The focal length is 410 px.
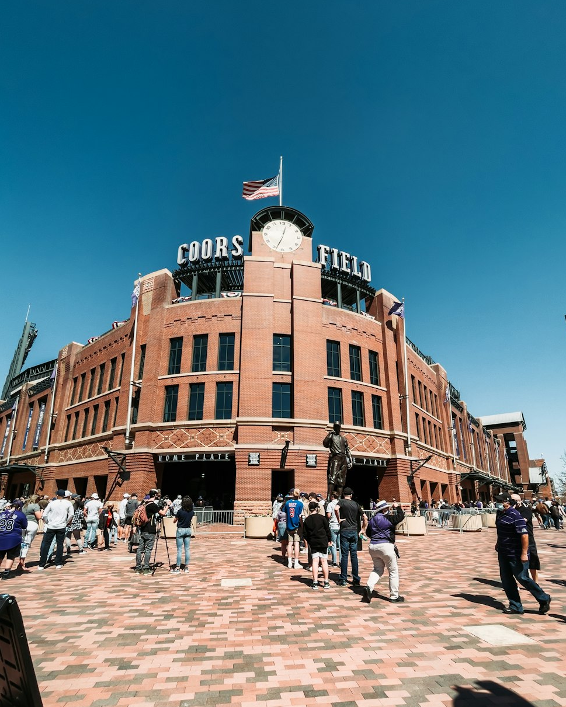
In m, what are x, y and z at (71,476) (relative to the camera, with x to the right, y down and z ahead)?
(-16.83, 9.75, 32.61)

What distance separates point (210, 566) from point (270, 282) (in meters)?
19.9

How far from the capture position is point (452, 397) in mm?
53000

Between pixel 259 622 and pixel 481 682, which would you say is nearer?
pixel 481 682

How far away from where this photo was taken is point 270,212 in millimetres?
31284

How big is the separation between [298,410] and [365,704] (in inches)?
855

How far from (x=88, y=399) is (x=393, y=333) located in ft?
83.9

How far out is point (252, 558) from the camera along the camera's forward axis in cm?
1266

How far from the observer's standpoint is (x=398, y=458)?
29017 mm

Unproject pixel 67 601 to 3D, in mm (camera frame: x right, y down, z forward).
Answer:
(-4021, 4618, 7663)

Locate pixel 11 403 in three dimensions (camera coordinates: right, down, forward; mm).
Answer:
(-32899, 6003, 49641)

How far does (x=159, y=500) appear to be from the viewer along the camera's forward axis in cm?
1374

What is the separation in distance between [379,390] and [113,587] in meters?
24.1

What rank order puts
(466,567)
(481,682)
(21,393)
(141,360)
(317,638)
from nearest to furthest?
1. (481,682)
2. (317,638)
3. (466,567)
4. (141,360)
5. (21,393)

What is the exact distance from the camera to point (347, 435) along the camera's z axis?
89.0 ft

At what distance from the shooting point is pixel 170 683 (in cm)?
437

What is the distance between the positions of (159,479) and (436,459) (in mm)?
25048

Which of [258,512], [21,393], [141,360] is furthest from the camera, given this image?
[21,393]

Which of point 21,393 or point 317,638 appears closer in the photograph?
point 317,638

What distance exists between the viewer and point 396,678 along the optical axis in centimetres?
448

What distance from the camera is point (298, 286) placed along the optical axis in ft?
93.6

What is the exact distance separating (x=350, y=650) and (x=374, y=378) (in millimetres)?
26077

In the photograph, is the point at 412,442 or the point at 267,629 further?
the point at 412,442
